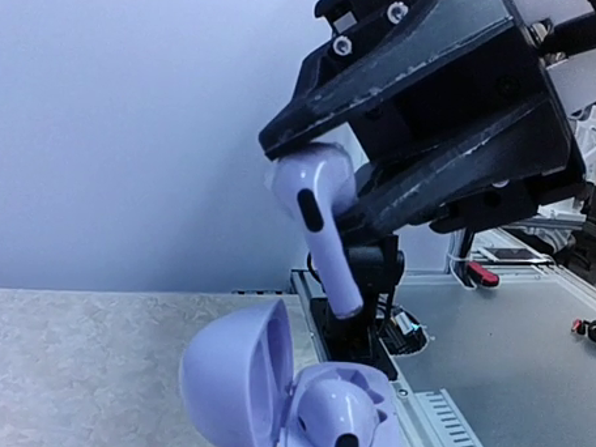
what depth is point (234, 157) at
approx. 69.7 cm
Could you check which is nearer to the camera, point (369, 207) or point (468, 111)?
point (369, 207)
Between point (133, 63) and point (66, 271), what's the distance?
approx. 35.3 cm
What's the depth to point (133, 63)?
approx. 63.3 cm
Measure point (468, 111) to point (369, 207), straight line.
approx. 7.0 cm
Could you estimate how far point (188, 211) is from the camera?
approx. 71.0 cm
